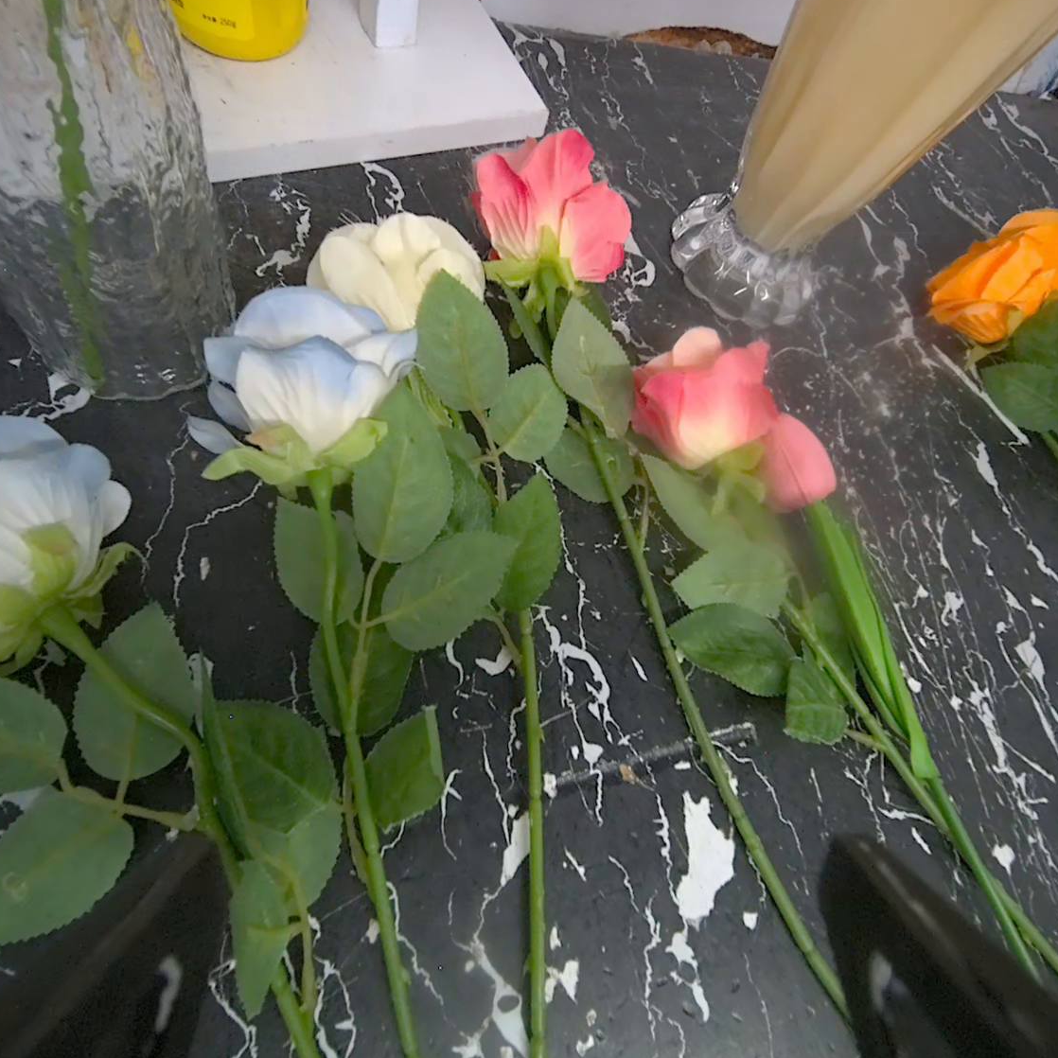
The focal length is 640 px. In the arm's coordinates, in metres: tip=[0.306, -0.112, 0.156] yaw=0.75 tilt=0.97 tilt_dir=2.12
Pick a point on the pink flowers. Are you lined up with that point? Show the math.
Pink flowers: at (701, 398)
Spot straight below the gripper: (413, 861)
Error right in the picture ≈ 0.105 m
Error up in the picture ≈ 0.167 m
Picture right, in the arm's axes = (cos(yaw), sin(yaw)) = (cos(0.75), sin(0.75)) = (0.732, 0.682)
Picture up, in the arm's axes = (-sin(yaw), cos(yaw)) = (-0.682, 0.732)
Move = error right × picture right + error up × picture up = 0.105 × (0.732, 0.682) + 0.167 × (-0.682, 0.732) = (-0.037, 0.194) m
New position = tip + move = (0.306, -0.112) + (-0.037, 0.194) = (0.269, 0.082) m
Distance to move = √((-0.037)² + 0.194²) = 0.197 m
Lined up (within 0.02 m)? 0.197 ≥ 0.02, so no
